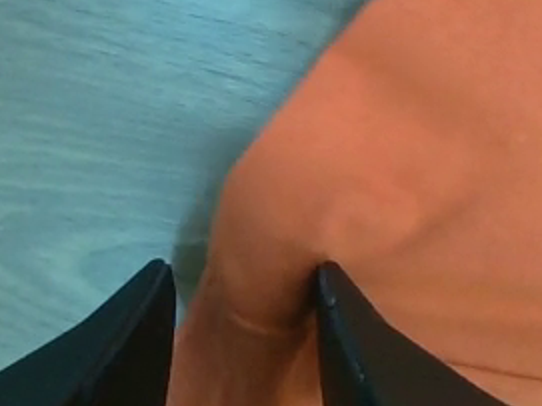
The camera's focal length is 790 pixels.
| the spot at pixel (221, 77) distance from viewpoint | 15 cm |
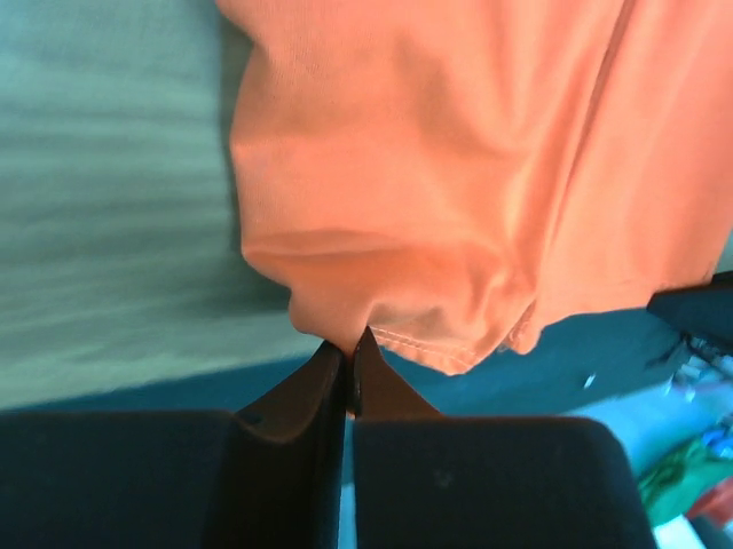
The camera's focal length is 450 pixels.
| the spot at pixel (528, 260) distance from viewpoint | 18 cm |
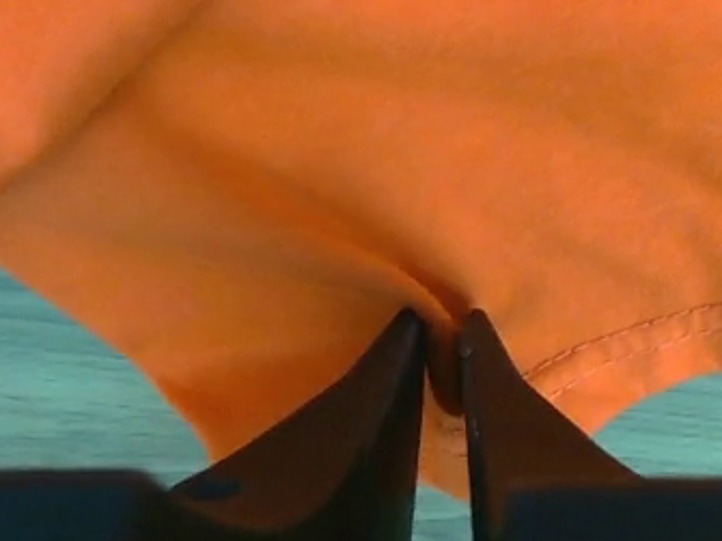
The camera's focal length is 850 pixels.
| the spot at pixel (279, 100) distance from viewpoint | 12 cm |
